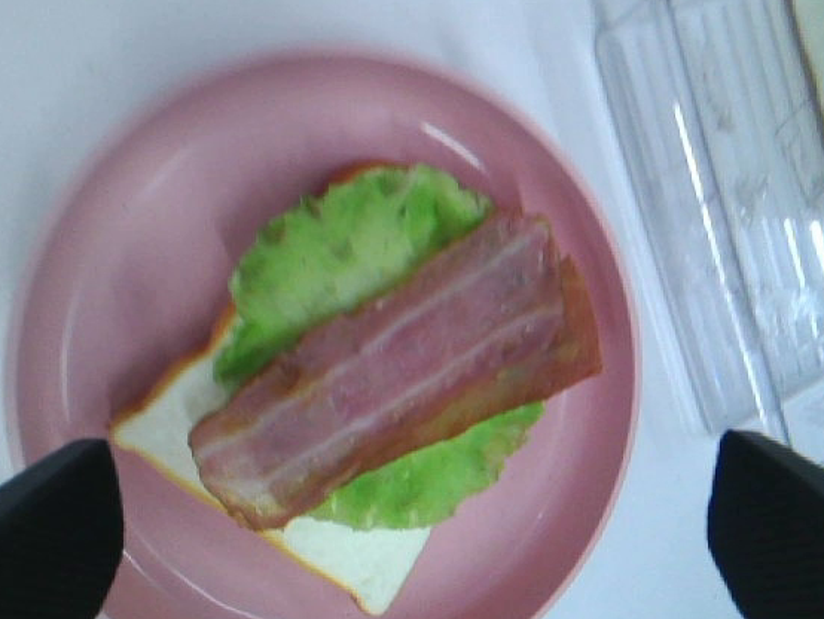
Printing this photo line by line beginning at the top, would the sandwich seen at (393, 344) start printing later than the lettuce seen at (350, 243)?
Yes.
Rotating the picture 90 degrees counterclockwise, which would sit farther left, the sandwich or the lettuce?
The lettuce.
